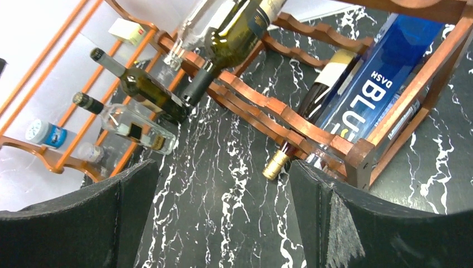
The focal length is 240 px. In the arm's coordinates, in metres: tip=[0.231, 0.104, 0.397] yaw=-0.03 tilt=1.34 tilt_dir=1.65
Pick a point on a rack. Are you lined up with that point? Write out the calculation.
Rack: pixel (358, 168)
Going straight down, the gripper lands at: (321, 222)
Offset right in the image ≈ 0.077 m
Offset up in the image ≈ 0.023 m
Image right, in the arm's axes = (cos(yaw), sin(yaw)) = (cos(-0.03), sin(-0.03)) = (1.000, -0.030)
Image up, in the arm's axes = (-sin(yaw), cos(yaw)) = (0.030, 1.000)
Move = offset right × image right + offset up × image up = 0.077 × (1.000, -0.030) + 0.023 × (0.030, 1.000) = (0.078, 0.021) m
New position = tip + move = (0.231, 0.104) + (0.078, 0.021) = (0.309, 0.125) m
Distance to move = √(0.078² + 0.021²) = 0.081 m
Lined up (within 0.02 m)? 0.081 ≥ 0.02, so no
